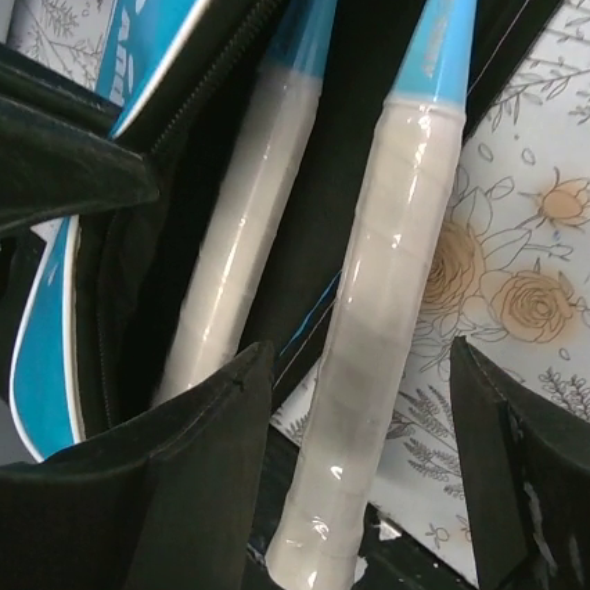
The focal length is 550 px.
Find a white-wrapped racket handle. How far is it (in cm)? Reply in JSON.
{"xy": [277, 125], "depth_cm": 19.4}
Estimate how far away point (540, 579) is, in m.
0.071
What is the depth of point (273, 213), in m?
0.206
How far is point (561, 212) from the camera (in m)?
0.190
